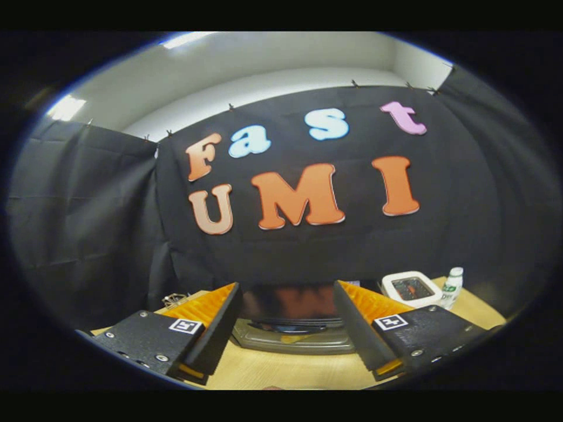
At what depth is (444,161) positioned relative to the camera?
2.104 feet

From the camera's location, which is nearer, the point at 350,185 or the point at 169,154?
the point at 350,185

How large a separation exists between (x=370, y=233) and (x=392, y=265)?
197 mm

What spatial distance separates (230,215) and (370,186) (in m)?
0.714

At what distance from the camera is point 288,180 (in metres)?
0.892

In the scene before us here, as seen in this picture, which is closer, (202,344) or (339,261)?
(202,344)

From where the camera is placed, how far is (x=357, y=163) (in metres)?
0.787

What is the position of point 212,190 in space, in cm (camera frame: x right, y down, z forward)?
(-39.9, -13.6, 105.0)

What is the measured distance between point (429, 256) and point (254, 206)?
889 millimetres

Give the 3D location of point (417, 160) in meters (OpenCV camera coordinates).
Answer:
(0.622, -0.277, 0.693)

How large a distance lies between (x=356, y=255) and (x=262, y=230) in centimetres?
46.6

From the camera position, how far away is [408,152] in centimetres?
71.0

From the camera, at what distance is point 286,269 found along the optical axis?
88.1cm

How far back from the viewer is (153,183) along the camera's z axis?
1250 millimetres

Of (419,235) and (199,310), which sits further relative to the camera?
(419,235)

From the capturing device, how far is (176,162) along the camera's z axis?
3.875 ft

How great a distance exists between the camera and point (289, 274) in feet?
2.875

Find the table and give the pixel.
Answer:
(281, 369)
